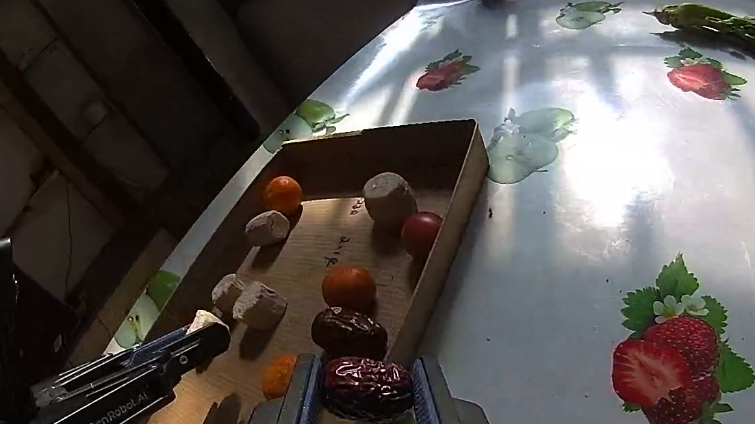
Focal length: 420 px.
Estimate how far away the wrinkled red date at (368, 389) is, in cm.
12.0
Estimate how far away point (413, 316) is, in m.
0.208
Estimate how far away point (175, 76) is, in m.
1.689
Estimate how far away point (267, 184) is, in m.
0.376
